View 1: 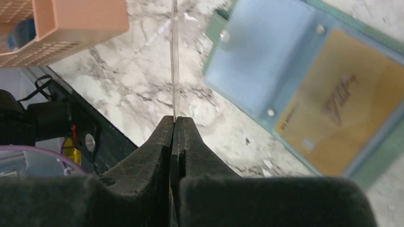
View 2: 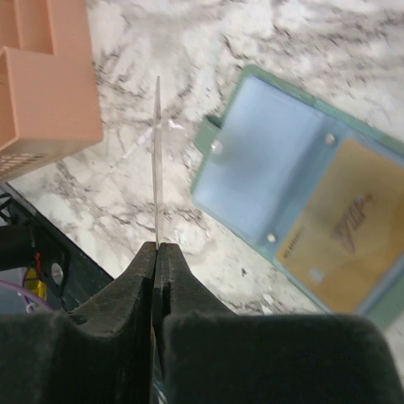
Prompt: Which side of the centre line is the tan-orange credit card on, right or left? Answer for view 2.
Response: Right.

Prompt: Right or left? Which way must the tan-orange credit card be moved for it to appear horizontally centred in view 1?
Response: Left.

